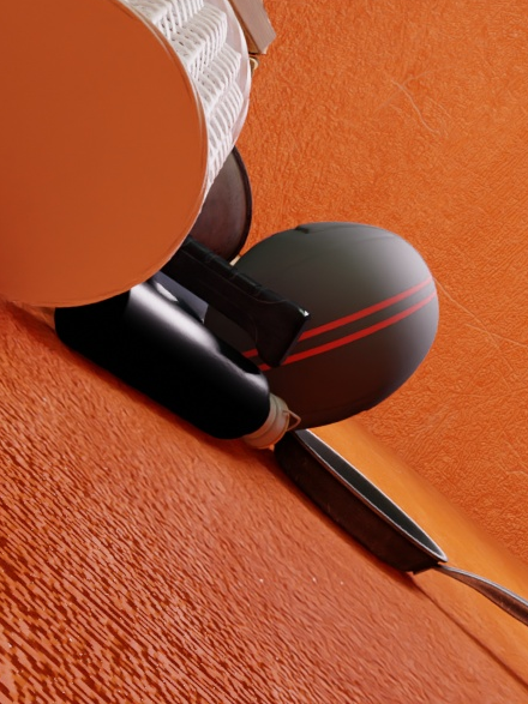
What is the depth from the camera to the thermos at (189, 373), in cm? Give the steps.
Edges: (55, 310), (268, 446)
Physical span across the view ≈ 17.5 cm
Span in the image = √((268 − 55)² + (446 − 310)²) = 253 px
Focal length ≈ 1100 px
Depth = focal length × physical span ÷ span in the image = 1100 × 17.5 ÷ 253 = 76.1 cm
